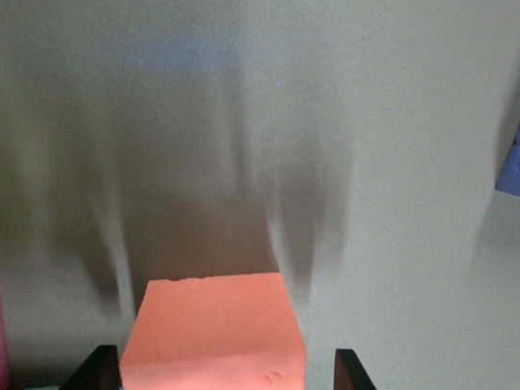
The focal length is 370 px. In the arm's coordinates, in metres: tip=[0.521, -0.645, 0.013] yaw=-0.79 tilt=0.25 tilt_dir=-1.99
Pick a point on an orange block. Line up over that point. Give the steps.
Orange block: pixel (215, 362)
Where the gripper would land: (227, 367)
Offset right in the picture ≈ -0.004 m
Offset up in the picture ≈ 0.035 m
Picture right, in the arm's axes = (cos(yaw), sin(yaw)) = (cos(-0.79), sin(-0.79)) = (0.704, -0.710)
Picture up, in the arm's axes = (-sin(yaw), cos(yaw)) = (0.710, 0.704)
Move = offset right × picture right + offset up × picture up = -0.004 × (0.704, -0.710) + 0.035 × (0.710, 0.704) = (0.022, 0.027) m
Goal = tip + move = (0.521, -0.645) + (0.022, 0.027) = (0.543, -0.618) m
Length of the move = √(0.022² + 0.027²) = 0.035 m
Lined up before the move (within 0.02 m)? 0.035 ≥ 0.02, so no
